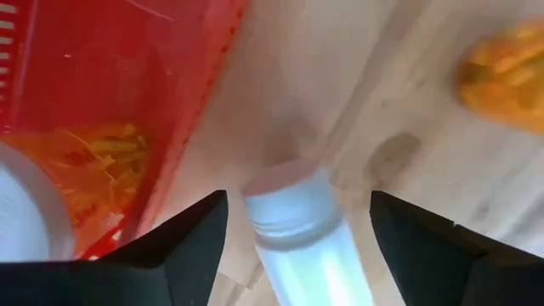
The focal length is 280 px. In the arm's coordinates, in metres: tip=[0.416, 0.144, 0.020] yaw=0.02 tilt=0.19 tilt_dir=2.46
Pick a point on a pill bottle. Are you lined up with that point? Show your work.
Pill bottle: at (303, 234)
Going straight down, the gripper lands at: (303, 200)
Gap right in the image ~ 0.001 m
Gap up in the image ~ -0.009 m
Image right, in the arm's axes = (cos(yaw), sin(yaw)) = (cos(0.02), sin(0.02)) = (1.000, 0.020)
Image up, in the arm's axes = (-sin(yaw), cos(yaw)) = (-0.020, 1.000)
Move = gap right * image right + gap up * image up = 0.001 * (1.000, 0.020) + (-0.009) * (-0.020, 1.000) = (0.001, -0.009) m
Target = tip + move = (0.416, 0.144) + (0.001, -0.009) = (0.417, 0.135) m
Distance to move = sqrt(0.001**2 + (-0.009)**2) = 0.009 m
Lined up (within 0.02 m)? 0.009 < 0.02, so yes
